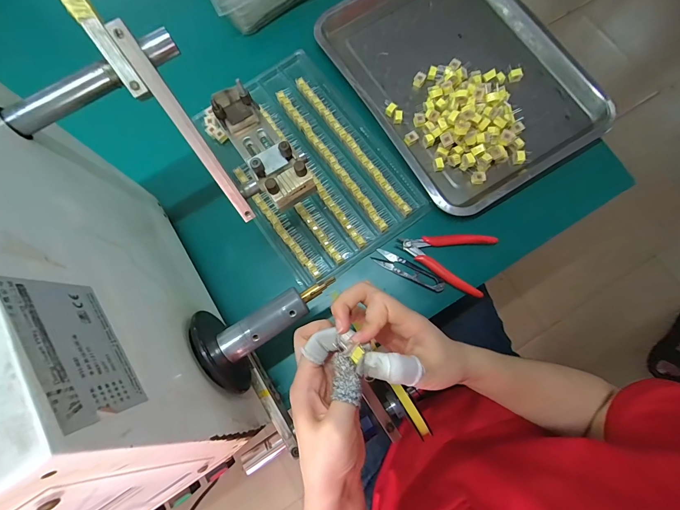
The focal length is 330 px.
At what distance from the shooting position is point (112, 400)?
0.169 metres

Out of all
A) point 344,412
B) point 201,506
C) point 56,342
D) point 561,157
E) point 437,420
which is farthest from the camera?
point 201,506

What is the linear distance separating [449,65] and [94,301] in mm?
511

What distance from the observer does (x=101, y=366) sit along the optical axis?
176mm

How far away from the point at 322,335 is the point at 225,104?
0.236m

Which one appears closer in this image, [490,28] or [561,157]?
[561,157]

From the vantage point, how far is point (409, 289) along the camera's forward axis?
427 mm

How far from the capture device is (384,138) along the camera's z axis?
1.481ft

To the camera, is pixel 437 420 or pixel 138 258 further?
pixel 437 420

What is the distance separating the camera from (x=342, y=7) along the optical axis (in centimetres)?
49.8

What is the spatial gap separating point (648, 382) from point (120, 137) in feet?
2.600

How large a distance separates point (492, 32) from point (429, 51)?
0.315ft

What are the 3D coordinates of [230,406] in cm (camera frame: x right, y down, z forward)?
(-9.4, 13.1, 28.2)

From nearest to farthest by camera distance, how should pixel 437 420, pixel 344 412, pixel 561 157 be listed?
pixel 344 412, pixel 561 157, pixel 437 420

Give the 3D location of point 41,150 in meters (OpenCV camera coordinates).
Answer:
(-0.225, -0.079, 0.247)

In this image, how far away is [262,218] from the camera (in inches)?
17.51

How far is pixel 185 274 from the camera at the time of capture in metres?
0.377

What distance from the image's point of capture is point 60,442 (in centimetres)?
13.2

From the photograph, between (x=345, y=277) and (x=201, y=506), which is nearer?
(x=345, y=277)

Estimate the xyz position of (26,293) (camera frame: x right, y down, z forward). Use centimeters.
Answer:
(-15.3, 1.9, 16.0)

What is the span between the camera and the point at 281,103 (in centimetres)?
48.2

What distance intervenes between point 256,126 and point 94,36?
128 millimetres

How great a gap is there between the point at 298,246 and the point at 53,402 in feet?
1.015
